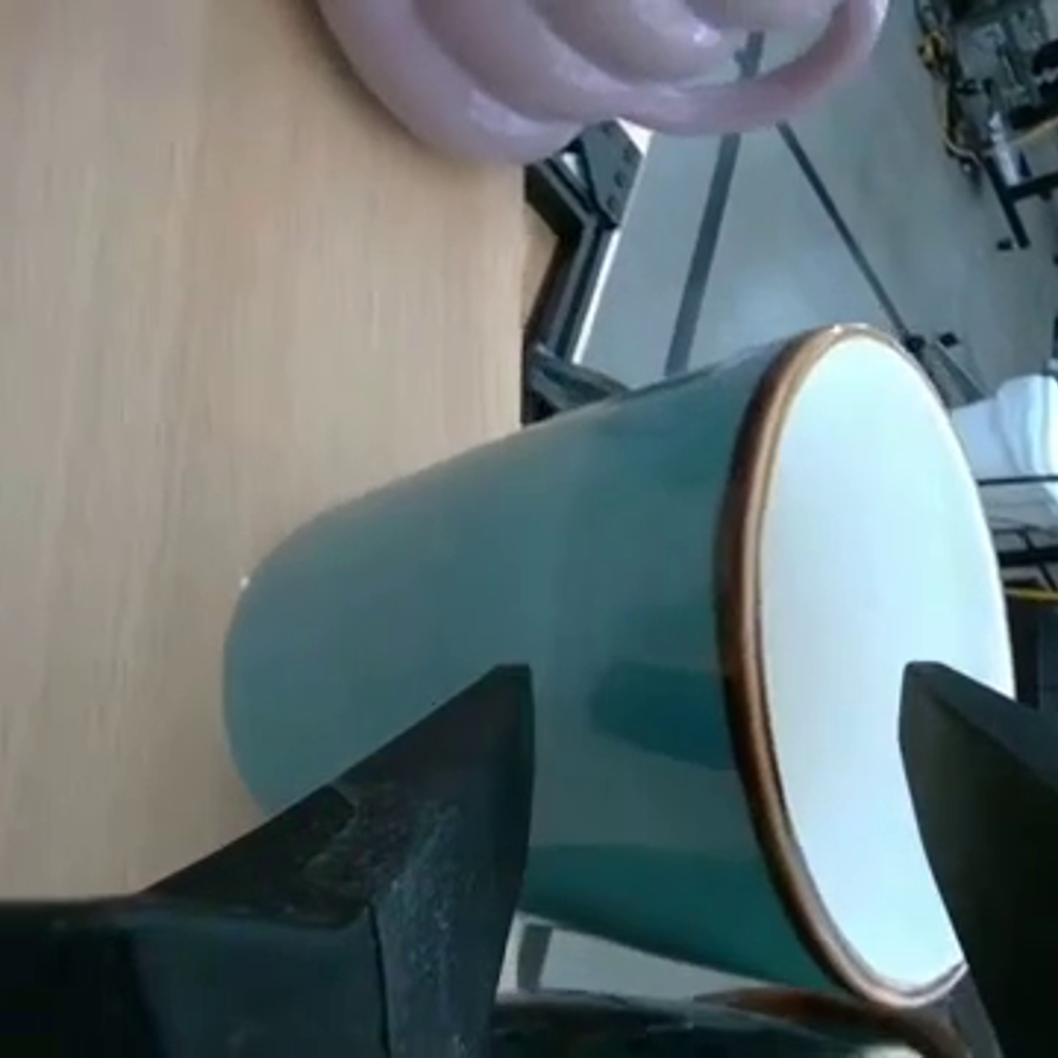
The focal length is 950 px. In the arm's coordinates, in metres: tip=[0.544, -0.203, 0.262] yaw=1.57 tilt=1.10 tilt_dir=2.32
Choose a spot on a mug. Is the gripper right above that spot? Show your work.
Mug: at (648, 648)
Spot straight below the gripper: (690, 698)
Error right in the picture ≈ -0.006 m
Error up in the picture ≈ 0.005 m
Picture right, in the arm's axes = (cos(yaw), sin(yaw)) = (cos(1.57), sin(1.57)) = (0.001, 1.000)
Picture up, in the arm's axes = (-sin(yaw), cos(yaw)) = (-1.000, 0.001)
Move = error right × picture right + error up × picture up = -0.006 × (0.001, 1.000) + 0.005 × (-1.000, 0.001) = (-0.005, -0.006) m
Target = tip + move = (0.544, -0.203) + (-0.005, -0.006) = (0.539, -0.209) m
Distance to move = √((-0.005)² + (-0.006)²) = 0.008 m
Lined up (within 0.02 m)? 0.008 < 0.02, so yes
